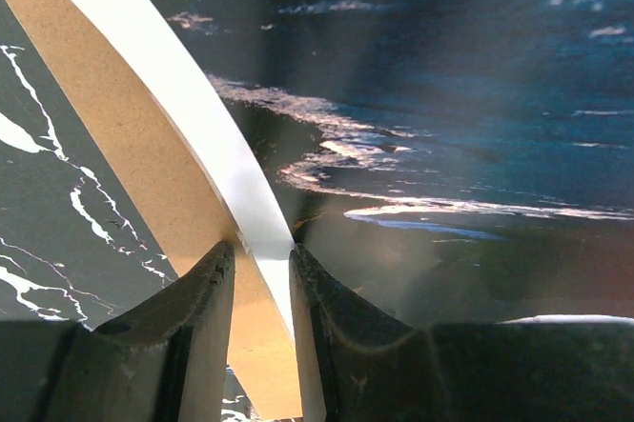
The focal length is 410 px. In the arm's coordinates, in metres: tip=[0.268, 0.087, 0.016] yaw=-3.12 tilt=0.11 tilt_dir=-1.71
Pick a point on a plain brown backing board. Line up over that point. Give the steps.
Plain brown backing board: pixel (143, 148)
Going straight down, the gripper lands at: (259, 245)
Offset right in the picture ≈ -0.033 m
Offset up in the picture ≈ 0.044 m
Picture right, in the arm's axes = (cos(yaw), sin(yaw)) = (cos(-3.12), sin(-3.12)) = (-1.000, -0.022)
Picture up, in the arm's axes = (-sin(yaw), cos(yaw)) = (0.022, -1.000)
Move = offset right · picture right + offset up · picture up = -0.033 · (-1.000, -0.022) + 0.044 · (0.022, -1.000) = (0.034, -0.043) m
New position = tip + move = (0.268, 0.087) + (0.034, -0.043) = (0.302, 0.044) m
Length of the move = √(0.034² + (-0.043)²) = 0.055 m
Lined up before the move (within 0.02 m)? 0.055 ≥ 0.02, so no
